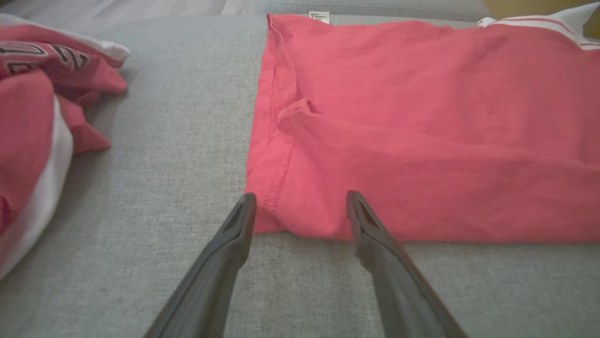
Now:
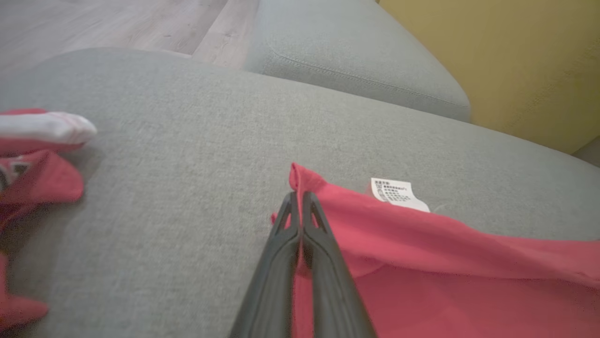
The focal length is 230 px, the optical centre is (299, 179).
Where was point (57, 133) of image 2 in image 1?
[103, 45]
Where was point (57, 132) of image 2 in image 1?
[103, 44]
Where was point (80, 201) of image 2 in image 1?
[125, 94]
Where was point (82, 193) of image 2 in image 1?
[126, 89]
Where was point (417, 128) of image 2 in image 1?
hidden
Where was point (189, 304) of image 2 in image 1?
[201, 135]
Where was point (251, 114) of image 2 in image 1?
[246, 34]
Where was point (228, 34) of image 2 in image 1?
[239, 14]
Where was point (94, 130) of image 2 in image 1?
[128, 51]
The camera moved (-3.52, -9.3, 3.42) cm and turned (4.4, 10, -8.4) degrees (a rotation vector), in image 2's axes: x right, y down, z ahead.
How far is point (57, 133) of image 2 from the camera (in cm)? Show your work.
Match in image 1: (103, 45)
Lens distortion: too large to triangulate
Depth: about 12.1 cm
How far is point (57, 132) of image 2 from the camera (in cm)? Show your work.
Match in image 1: (103, 44)
Lens distortion: too large to triangulate
Depth: about 12.1 cm
